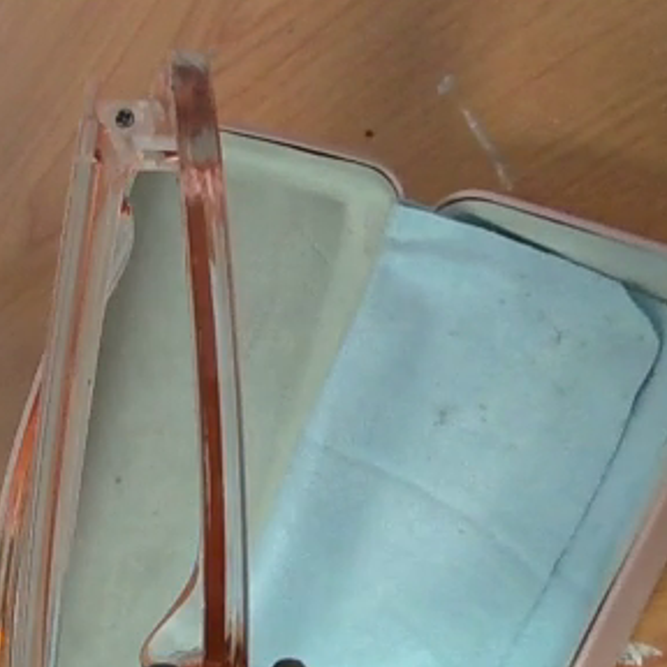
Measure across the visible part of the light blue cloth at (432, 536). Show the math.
Real size ≈ 7.0 cm
Edge pixels: (289, 477), (597, 605)
Apparent size = sqrt((597 - 289)^2 + (605 - 477)^2) = 334 px
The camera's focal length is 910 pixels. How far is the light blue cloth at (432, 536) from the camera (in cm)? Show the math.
Depth = focal length * real size / apparent size = 910 * 7.0 / 334 = 19.1 cm
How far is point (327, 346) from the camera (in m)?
0.20
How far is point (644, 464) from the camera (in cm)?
16.2
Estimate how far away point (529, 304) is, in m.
0.17
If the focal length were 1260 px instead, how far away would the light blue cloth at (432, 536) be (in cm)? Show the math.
Depth = focal length * real size / apparent size = 1260 * 7.0 / 334 = 26.4 cm
